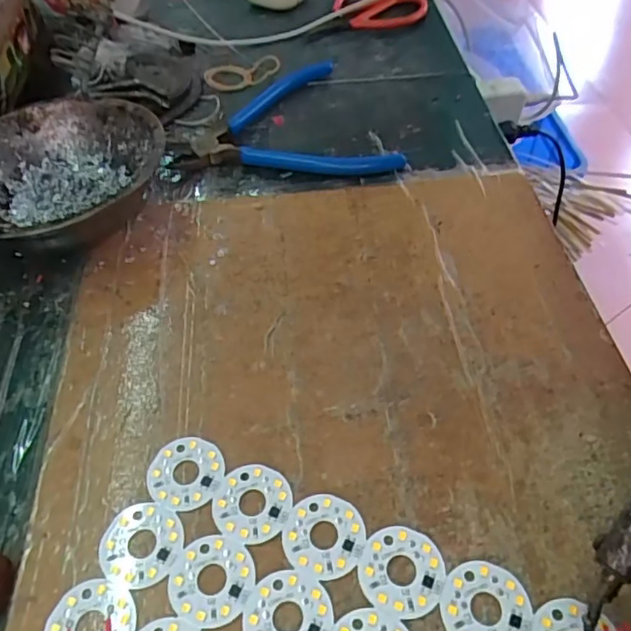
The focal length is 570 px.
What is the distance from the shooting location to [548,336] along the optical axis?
0.891 feet

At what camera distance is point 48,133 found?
1.158 ft

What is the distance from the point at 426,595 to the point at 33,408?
7.30 inches

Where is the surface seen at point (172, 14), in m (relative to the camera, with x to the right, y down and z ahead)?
(-0.117, -0.246, 0.466)

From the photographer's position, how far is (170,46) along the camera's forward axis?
17.78 inches

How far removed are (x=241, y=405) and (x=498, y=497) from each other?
0.113m

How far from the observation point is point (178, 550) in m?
0.212

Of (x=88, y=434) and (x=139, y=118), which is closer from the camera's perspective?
(x=88, y=434)

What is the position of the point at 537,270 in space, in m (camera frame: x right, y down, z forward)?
(0.117, -0.023, 0.300)

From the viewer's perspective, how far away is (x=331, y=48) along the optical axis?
0.466 metres

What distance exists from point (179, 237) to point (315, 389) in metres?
0.126

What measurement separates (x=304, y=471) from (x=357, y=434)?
2.8cm

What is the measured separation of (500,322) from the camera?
0.278 meters

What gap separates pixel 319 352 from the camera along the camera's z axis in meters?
0.269

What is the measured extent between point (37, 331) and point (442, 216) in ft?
0.746

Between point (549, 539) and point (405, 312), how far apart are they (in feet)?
0.389

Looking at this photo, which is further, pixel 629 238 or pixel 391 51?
pixel 629 238

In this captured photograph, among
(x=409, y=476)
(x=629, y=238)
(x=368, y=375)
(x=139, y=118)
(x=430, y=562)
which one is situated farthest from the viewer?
(x=629, y=238)

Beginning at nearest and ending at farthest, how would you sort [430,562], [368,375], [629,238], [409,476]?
[430,562] → [409,476] → [368,375] → [629,238]

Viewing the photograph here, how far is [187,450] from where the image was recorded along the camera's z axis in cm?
23.7

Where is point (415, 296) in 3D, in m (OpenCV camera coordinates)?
(0.051, -0.010, 0.290)

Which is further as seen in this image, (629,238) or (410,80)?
(629,238)

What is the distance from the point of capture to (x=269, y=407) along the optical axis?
25.0 centimetres
